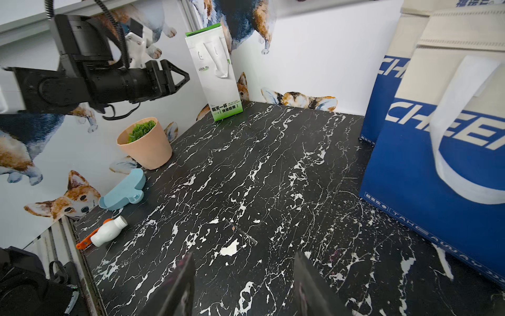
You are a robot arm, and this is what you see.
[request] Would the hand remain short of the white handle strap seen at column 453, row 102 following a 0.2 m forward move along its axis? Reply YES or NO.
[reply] NO
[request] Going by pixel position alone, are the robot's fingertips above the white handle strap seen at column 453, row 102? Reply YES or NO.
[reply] NO
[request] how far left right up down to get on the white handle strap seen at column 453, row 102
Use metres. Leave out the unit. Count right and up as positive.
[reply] (+0.22, +0.06)
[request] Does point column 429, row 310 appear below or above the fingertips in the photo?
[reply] below
